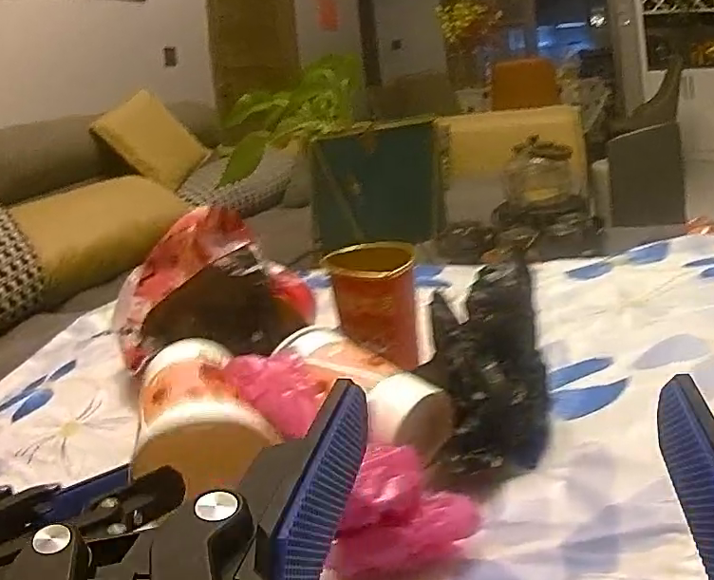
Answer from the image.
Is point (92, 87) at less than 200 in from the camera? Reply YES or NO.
YES
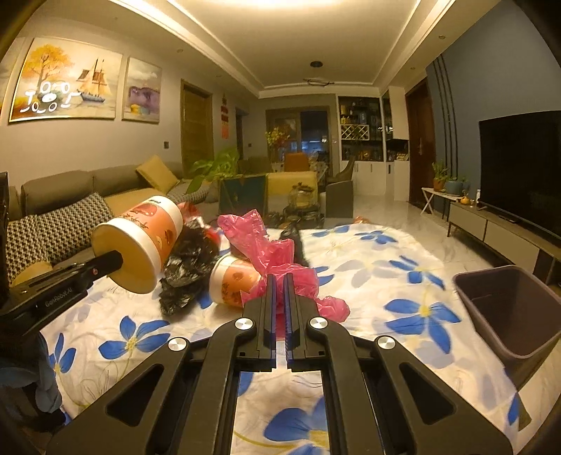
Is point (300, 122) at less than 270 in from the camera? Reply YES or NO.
YES
